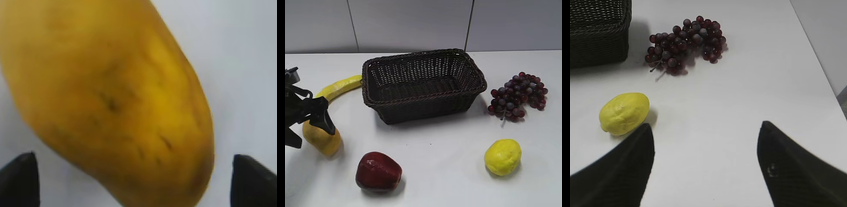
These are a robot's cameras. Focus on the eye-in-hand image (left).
1. What's the distance to the spot at <0, 195> from the camera position in cm? A rough figure will do.
9 centimeters
2. How much distance separates the camera from the spot at <17, 186> in cm? A rough figure will do.
10 centimeters
3. Tell me how far into the scene the spot at <229, 50> sits, measured from the camera. [cm] A rough figure will do.
14 centimeters
4. Which one is farther, camera-wise: the spot at <36, 194> or the spot at <236, 83>?
the spot at <236, 83>
